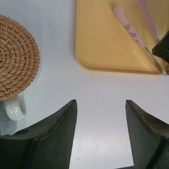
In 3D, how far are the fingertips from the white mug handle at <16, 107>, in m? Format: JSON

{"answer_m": 0.11}

